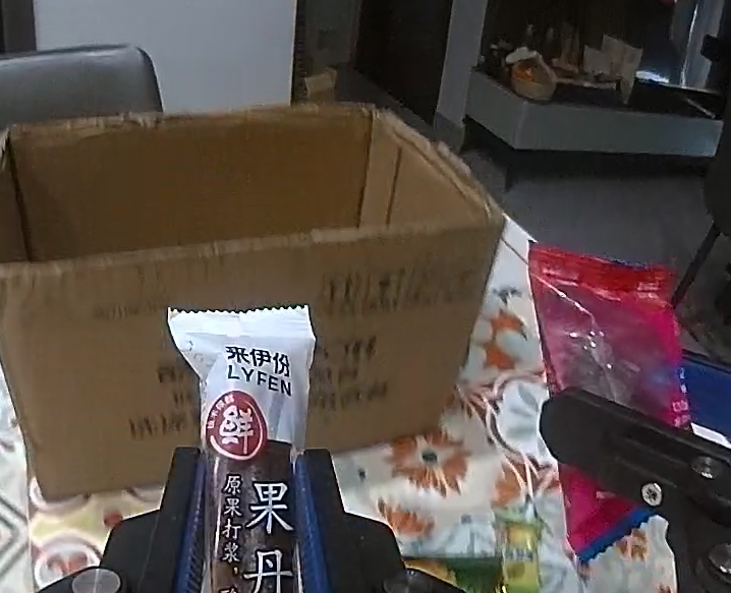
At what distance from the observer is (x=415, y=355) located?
31.8 centimetres

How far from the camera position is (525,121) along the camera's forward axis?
2.285 metres

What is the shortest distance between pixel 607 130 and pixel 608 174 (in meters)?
0.363

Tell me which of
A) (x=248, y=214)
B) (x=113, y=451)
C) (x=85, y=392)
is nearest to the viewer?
(x=85, y=392)

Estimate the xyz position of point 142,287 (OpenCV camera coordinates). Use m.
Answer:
(-0.085, -0.004, 0.228)

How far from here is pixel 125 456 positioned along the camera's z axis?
285mm

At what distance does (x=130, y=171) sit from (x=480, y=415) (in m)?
0.266

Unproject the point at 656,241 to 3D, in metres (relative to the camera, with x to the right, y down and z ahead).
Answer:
(1.190, -0.222, 2.347)

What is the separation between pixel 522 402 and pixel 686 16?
10.535ft

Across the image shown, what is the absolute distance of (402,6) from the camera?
3.047m

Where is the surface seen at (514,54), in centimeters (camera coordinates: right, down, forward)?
(61.2, -93.6, 228.4)

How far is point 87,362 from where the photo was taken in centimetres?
24.0

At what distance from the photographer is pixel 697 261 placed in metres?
1.610

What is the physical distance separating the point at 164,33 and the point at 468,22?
168.5 cm

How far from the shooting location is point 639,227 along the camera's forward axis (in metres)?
2.425

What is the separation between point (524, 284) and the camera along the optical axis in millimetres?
536

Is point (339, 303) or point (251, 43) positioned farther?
point (251, 43)

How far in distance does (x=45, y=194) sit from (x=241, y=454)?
0.931ft

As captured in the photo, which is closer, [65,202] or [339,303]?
[339,303]

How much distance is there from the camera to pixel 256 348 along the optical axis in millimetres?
131

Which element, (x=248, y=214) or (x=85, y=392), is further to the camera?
(x=248, y=214)

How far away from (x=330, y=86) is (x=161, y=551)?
1.542m

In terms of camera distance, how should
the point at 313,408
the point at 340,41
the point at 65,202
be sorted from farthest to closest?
the point at 340,41 → the point at 65,202 → the point at 313,408
